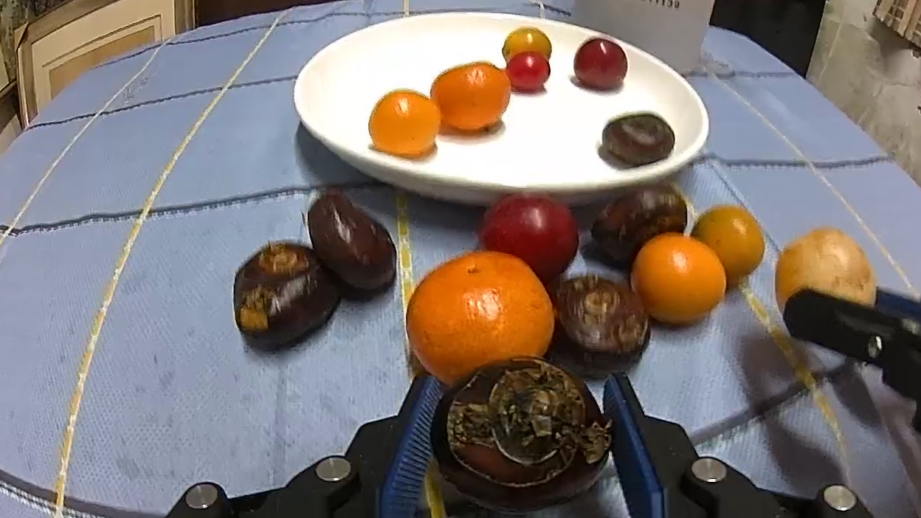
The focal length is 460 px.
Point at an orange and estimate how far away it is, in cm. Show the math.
Position in the image: (479, 310)
Edges: (408, 333), (546, 291)
Size in the image = √((546 − 408)² + (333 − 291)²) = 144 px
True size ≈ 4.5 cm
Distance = focal length × true size ÷ size in the image = 460 × 4.5 ÷ 144 = 14.4 cm
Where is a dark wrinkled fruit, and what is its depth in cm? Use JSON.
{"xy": [286, 294], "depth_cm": 14.5}
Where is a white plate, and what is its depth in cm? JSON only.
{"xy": [544, 147], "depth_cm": 25.4}
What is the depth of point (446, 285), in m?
0.135
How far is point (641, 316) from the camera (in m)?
0.160
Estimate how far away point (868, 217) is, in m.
0.270
